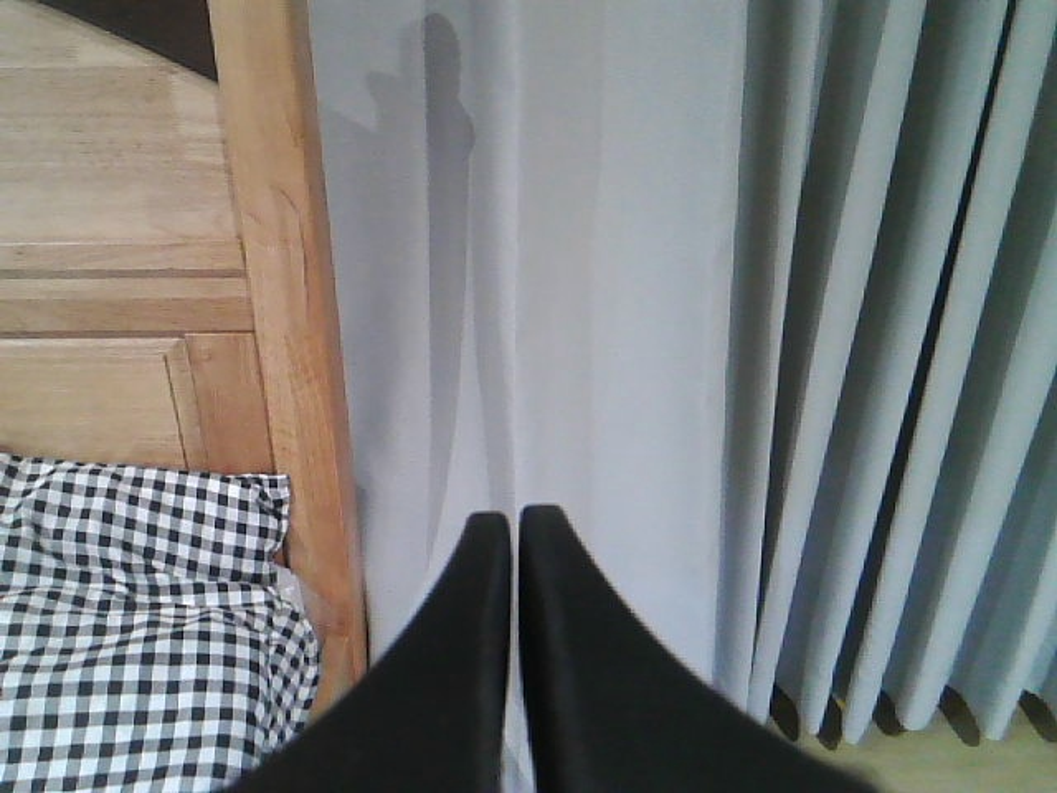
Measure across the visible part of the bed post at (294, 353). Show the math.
True span ≈ 7.0 cm
Opposite edges: (262, 357), (339, 348)
Span in pixels = √((339 - 262)² + (357 - 348)²) = 78 px
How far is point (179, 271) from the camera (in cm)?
71.7
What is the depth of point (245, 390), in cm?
76.1
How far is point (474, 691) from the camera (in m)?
0.073
